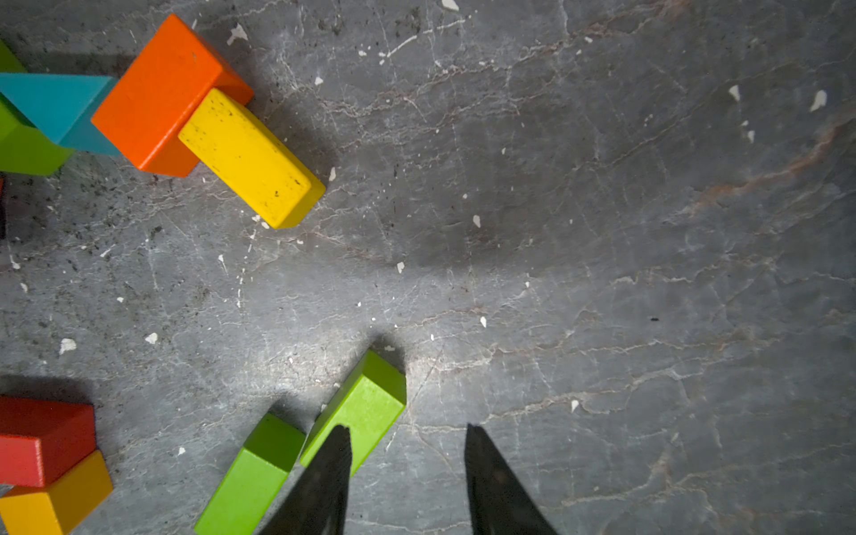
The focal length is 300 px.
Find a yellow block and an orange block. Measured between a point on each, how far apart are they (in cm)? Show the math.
Yellow block: at (224, 134), depth ~ 13.7 cm
Orange block: at (150, 104), depth ~ 13.3 cm
Gap in the image plane ~ 3.3 cm
Depth gap = 13.7 - 13.3 = 0.4 cm
Straight-line distance = sqrt(gap in the image plane**2 + depth gap**2) = sqrt(3.3**2 + 0.4**2) = 3.3 cm
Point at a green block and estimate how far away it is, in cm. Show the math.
Location: (254, 480)
Edge pixels: (228, 470), (274, 497)
Size in pixels = sqrt((274 - 228)**2 + (497 - 470)**2) = 53 px
Actual size ~ 2.8 cm
Depth = focal length * actual size / size in pixels = 300 * 2.8 / 53 = 15.8 cm
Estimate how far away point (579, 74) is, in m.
0.161
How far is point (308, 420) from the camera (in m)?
0.191
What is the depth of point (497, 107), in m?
0.163
